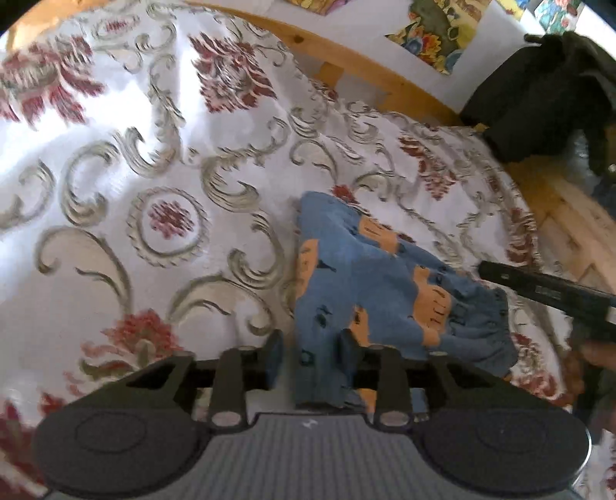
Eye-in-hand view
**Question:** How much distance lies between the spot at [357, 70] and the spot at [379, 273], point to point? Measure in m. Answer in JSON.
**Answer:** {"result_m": 0.587}

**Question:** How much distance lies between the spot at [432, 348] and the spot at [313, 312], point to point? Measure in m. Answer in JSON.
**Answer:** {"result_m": 0.099}

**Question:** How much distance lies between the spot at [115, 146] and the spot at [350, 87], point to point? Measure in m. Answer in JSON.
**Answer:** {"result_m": 0.592}

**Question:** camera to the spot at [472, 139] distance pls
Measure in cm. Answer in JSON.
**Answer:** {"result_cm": 56.0}

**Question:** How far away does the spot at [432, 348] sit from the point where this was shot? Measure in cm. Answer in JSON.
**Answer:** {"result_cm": 19.1}

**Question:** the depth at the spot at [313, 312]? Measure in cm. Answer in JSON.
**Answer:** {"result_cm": 16.0}

